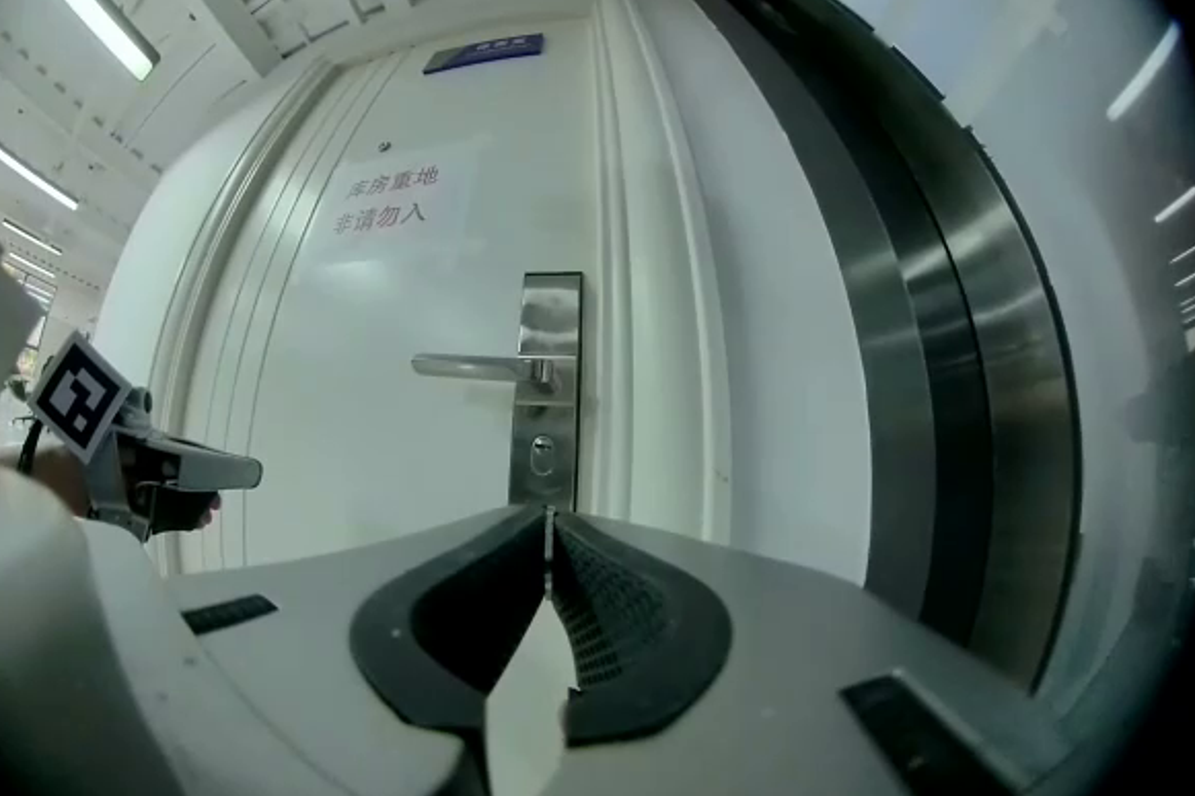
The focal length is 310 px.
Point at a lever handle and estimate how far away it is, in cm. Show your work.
Pixel: (437, 365)
Edges: (412, 360), (551, 374)
Apparent size = sqrt((551 - 412)**2 + (374 - 360)**2) = 140 px
True size ~ 13.2 cm
Distance from the camera = focal length * true size / apparent size = 310 * 13.2 / 140 = 29.2 cm
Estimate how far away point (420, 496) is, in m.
0.31
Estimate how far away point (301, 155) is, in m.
0.54
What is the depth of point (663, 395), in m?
0.27
